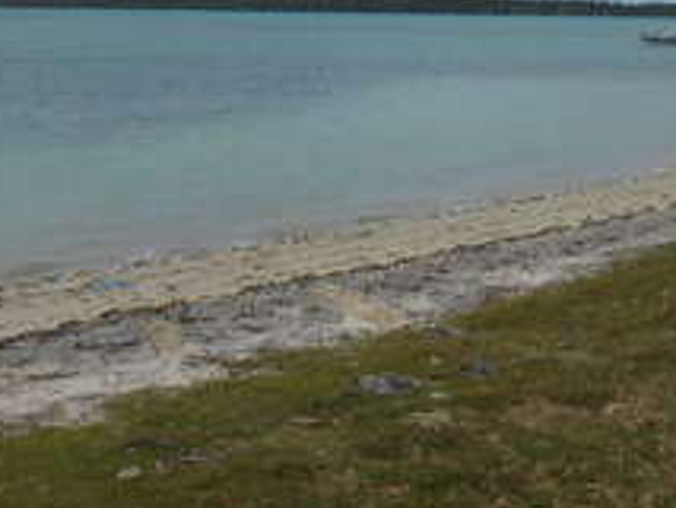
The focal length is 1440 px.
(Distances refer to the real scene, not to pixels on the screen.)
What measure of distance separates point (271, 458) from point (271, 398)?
1.55 meters

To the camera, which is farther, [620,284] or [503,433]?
[620,284]

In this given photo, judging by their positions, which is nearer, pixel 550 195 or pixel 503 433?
pixel 503 433

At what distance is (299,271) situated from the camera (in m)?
20.1

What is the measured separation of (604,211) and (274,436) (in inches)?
717

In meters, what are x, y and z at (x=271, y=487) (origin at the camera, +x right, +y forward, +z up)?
(-0.35, 7.92, -1.25)

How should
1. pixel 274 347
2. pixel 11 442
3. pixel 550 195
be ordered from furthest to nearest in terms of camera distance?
pixel 550 195
pixel 274 347
pixel 11 442

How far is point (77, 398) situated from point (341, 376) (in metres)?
2.32

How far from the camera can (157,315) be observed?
52.9 feet

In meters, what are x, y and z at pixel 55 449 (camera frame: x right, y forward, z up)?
(-1.68, 8.93, -1.16)

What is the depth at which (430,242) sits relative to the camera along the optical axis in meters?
22.8

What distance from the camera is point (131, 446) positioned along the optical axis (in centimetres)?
886

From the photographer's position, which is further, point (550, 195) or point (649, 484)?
point (550, 195)

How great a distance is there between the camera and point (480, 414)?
368 inches

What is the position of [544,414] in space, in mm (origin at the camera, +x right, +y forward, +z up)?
(1344, 9348, -1038)

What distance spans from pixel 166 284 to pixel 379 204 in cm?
1037

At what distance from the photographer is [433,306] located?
1547cm

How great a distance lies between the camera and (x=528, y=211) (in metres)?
26.9

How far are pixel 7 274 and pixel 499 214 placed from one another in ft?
30.6

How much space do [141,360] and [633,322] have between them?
4387 mm

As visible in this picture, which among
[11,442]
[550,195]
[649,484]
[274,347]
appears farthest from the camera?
[550,195]

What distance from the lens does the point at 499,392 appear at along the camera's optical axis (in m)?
9.95

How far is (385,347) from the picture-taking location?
11.7 meters
